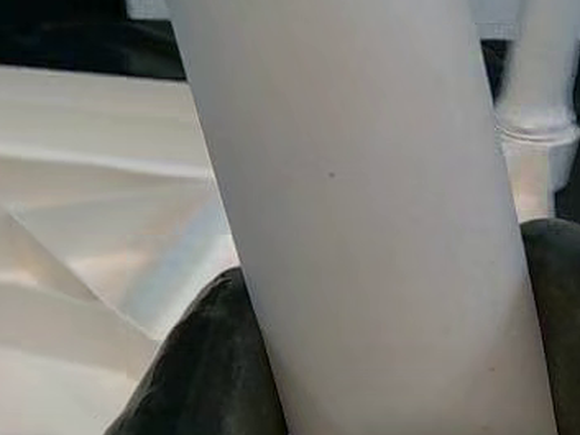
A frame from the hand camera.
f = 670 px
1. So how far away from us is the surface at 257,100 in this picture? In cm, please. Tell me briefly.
The distance between the lens and the surface at 257,100 is 7.2 centimetres.
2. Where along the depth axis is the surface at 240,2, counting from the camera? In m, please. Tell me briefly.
The camera is separated from the surface at 240,2 by 0.070 metres.
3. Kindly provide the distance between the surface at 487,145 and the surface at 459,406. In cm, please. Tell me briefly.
The real-world distance between the surface at 487,145 and the surface at 459,406 is approximately 2.9 centimetres.
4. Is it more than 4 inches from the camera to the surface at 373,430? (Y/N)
N
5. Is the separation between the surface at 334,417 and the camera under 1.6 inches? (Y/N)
N
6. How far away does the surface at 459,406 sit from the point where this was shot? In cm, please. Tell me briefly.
Seen from the camera, the surface at 459,406 lies at a depth of 7.2 centimetres.
